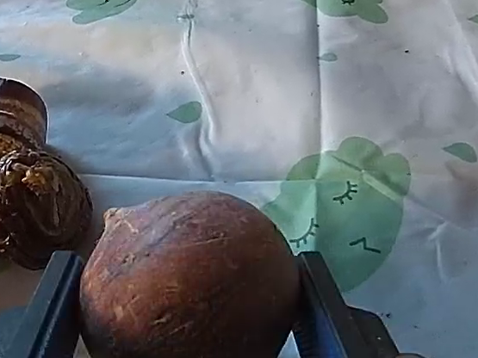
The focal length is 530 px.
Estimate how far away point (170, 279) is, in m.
0.090
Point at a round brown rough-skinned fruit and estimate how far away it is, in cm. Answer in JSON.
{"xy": [190, 296], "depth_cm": 8.8}
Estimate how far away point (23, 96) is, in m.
0.185
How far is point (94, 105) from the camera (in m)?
0.215
